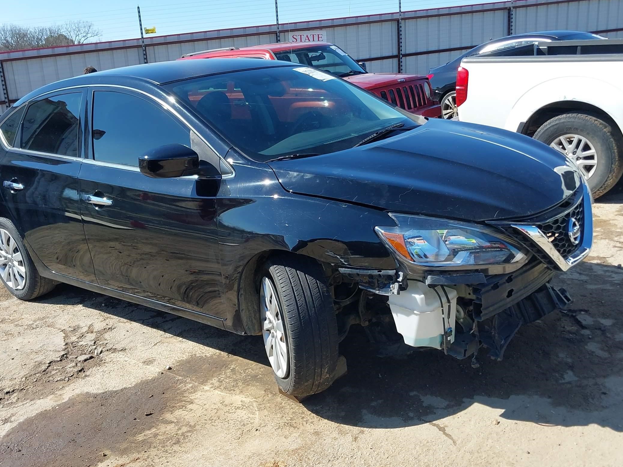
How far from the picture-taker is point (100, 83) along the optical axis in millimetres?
4256

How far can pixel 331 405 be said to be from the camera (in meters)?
3.37

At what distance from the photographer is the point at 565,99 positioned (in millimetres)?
6238

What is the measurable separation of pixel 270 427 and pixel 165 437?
1.76 feet

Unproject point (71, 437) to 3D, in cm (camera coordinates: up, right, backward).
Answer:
(-107, -126, -337)

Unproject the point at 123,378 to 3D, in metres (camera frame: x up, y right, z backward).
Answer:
(-0.88, -1.15, -3.93)

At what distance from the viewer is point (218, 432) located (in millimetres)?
3272

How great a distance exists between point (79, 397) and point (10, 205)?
1.88 meters

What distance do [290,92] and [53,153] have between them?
175cm

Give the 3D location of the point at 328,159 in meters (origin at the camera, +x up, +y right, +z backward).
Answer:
(0.39, 0.09, -3.35)

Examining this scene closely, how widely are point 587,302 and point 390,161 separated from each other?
1862 millimetres

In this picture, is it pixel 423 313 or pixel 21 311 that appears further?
pixel 21 311

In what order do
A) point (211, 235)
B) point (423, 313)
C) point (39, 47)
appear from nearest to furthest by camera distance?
point (423, 313) < point (211, 235) < point (39, 47)

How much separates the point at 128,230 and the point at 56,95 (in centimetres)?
145

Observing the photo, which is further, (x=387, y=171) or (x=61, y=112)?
(x=61, y=112)

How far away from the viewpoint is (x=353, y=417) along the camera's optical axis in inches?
128

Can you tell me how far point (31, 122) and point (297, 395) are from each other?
3075mm

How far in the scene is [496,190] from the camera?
10.0 ft

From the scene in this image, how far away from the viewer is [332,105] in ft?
13.6

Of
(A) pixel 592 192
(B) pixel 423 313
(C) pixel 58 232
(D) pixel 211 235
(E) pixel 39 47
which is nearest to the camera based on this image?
(B) pixel 423 313

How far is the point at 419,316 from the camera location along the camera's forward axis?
9.58 ft

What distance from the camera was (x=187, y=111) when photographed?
3.67m
